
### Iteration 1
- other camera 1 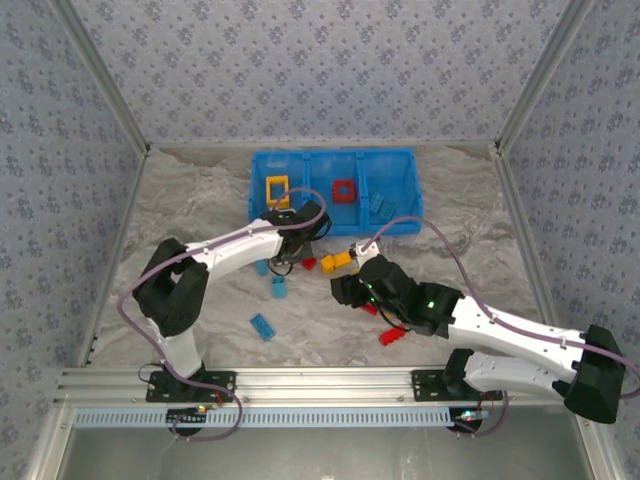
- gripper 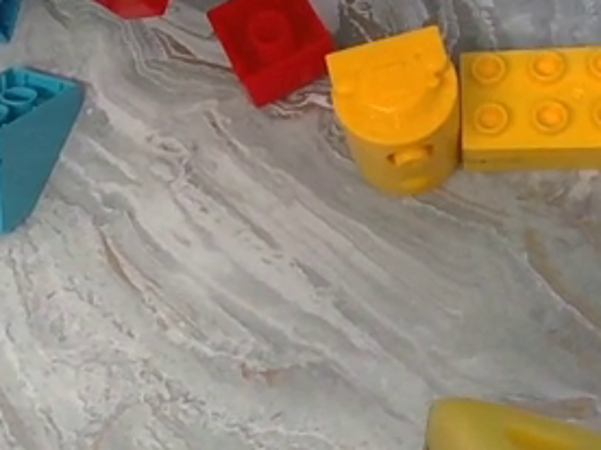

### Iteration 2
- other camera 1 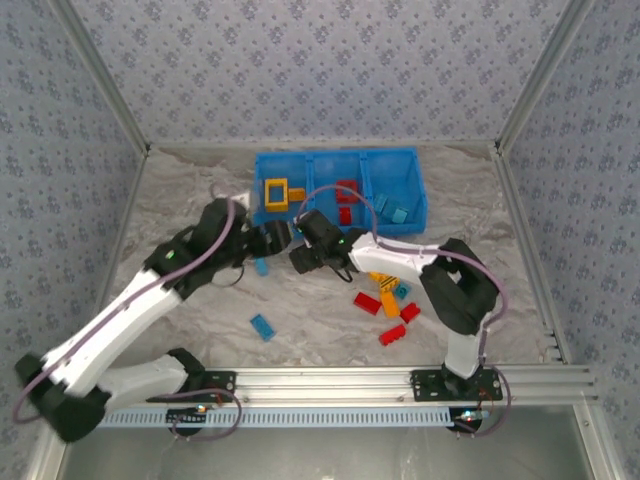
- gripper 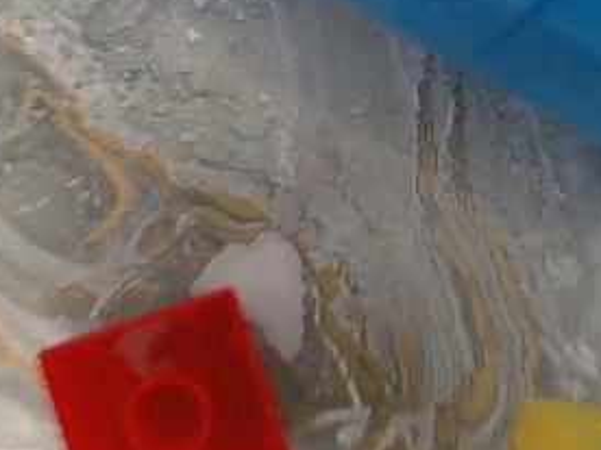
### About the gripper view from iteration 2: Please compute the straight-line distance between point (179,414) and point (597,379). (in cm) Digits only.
7.4

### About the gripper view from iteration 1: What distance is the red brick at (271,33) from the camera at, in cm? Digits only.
27.5

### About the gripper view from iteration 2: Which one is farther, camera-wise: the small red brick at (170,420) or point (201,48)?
point (201,48)

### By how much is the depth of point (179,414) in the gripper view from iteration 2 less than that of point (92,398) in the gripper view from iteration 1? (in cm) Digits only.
13.8

